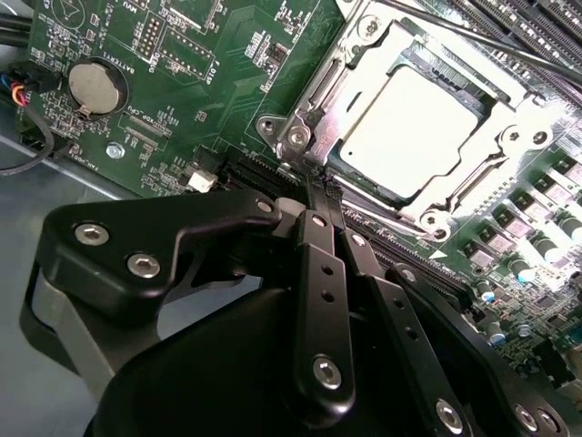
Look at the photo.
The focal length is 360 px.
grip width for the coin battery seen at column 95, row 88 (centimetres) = 2.3
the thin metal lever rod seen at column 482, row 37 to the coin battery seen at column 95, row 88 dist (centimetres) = 14.5
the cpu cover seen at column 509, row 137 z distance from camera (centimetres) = 13.9
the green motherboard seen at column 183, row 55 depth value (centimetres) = 13.7
